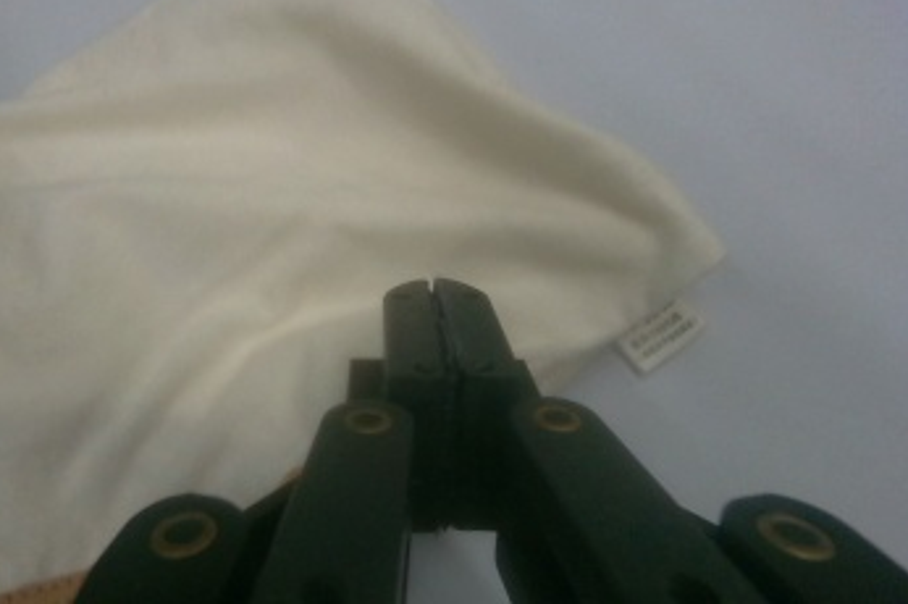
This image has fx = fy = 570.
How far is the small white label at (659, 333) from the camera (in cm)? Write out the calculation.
True span ≈ 2.0 cm
Edge pixels: (625, 361), (691, 309)
Span in the image = √((691 - 625)² + (361 - 309)²) = 84 px
Depth = focal length × true span / span in the image = 570 × 2.0 / 84 = 13.6 cm
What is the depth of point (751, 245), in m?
0.134
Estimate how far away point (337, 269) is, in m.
0.104
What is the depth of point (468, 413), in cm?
7.7
